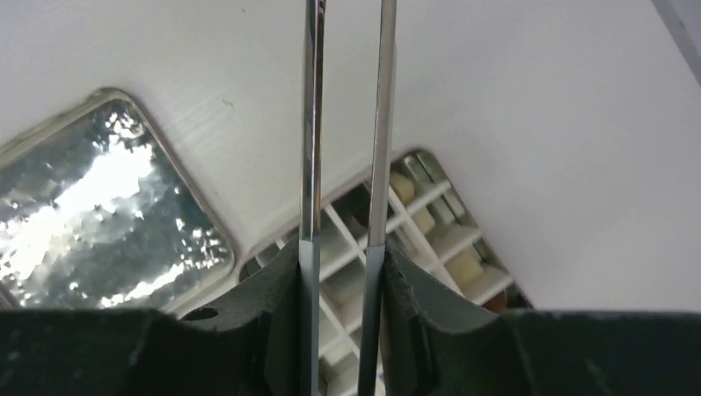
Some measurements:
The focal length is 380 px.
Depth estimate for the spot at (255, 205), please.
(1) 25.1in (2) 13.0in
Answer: (2) 13.0in
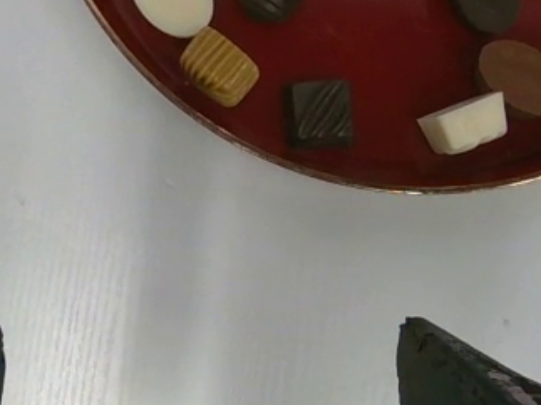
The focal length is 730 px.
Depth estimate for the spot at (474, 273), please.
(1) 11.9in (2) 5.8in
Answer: (1) 11.9in
